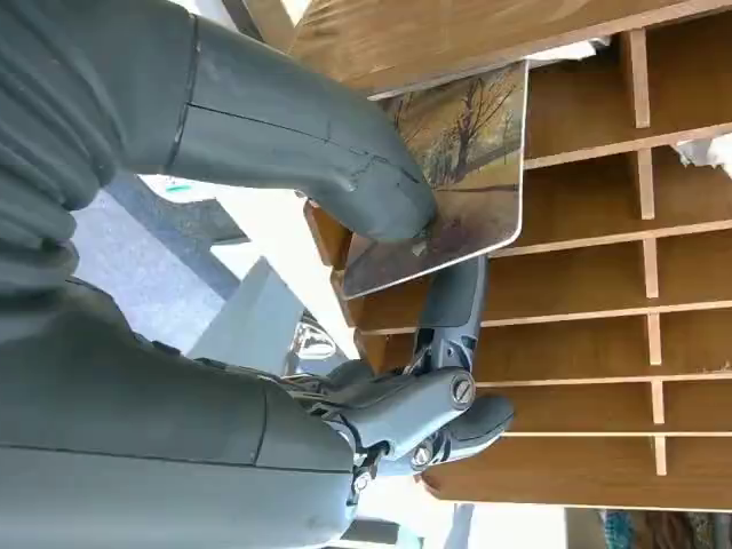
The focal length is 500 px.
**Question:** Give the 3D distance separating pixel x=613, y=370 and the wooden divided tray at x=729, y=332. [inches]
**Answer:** 1.5 in

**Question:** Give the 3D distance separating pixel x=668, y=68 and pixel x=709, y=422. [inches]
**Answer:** 4.5 in

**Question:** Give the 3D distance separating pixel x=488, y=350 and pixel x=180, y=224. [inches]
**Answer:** 60.3 in

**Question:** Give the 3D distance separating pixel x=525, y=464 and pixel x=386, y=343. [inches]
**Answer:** 3.0 in

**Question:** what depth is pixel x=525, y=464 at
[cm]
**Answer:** 19.3 cm

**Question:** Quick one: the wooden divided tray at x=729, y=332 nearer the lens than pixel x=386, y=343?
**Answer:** yes

